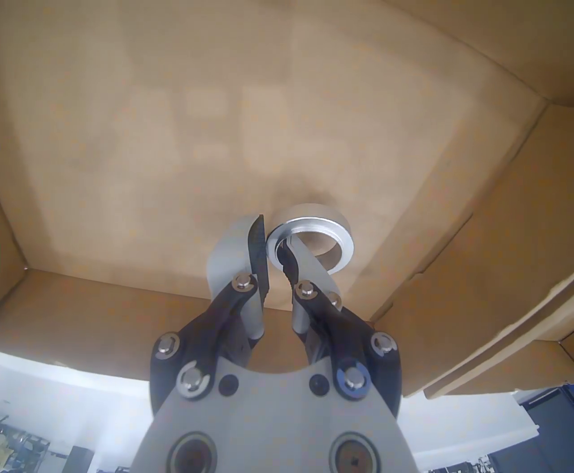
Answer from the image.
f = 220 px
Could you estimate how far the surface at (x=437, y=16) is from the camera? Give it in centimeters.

8.1 cm

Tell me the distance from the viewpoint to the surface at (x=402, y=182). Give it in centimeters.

12.7 cm

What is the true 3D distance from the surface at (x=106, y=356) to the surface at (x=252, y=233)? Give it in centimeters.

12.6 cm

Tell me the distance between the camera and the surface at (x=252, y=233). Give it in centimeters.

12.2 cm

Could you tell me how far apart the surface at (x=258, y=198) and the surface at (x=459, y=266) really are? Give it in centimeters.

14.0 cm

